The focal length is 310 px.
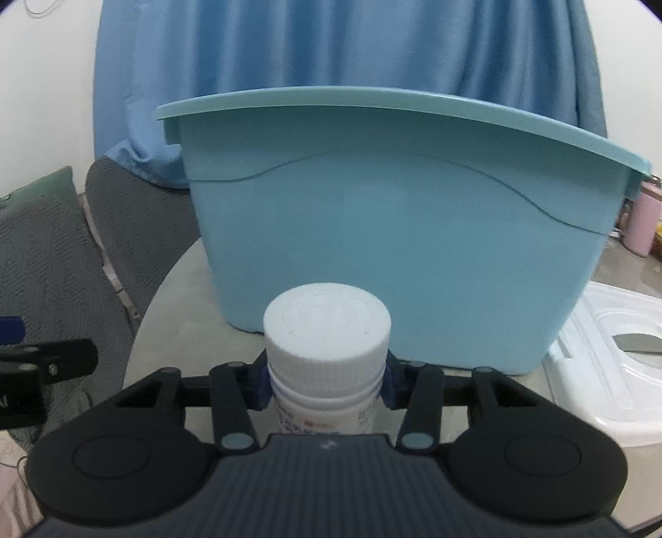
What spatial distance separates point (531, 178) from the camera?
12.2cm

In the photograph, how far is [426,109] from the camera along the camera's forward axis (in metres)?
0.112

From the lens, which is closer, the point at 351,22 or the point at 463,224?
the point at 463,224

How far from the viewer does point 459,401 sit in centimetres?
8.9

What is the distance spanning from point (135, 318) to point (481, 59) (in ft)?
3.386

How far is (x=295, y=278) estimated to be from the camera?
199 mm

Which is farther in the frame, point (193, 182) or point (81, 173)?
point (81, 173)

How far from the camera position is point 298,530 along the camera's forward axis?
34 mm

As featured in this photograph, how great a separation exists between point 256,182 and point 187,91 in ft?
2.417

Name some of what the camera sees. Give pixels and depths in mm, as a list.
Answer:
- blue bin [397, 248]: 167 mm

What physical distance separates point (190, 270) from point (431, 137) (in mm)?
297

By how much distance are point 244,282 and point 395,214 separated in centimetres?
11.7

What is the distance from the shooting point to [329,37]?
2.056ft

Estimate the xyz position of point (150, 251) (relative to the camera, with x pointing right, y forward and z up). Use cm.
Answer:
(-44.9, 66.1, 7.0)

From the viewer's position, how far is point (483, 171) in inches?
5.07

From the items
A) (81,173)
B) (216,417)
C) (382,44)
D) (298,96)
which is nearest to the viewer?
(216,417)

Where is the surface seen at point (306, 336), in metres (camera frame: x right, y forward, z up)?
(-0.008, 0.092, -0.017)

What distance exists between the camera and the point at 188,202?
2.609 ft
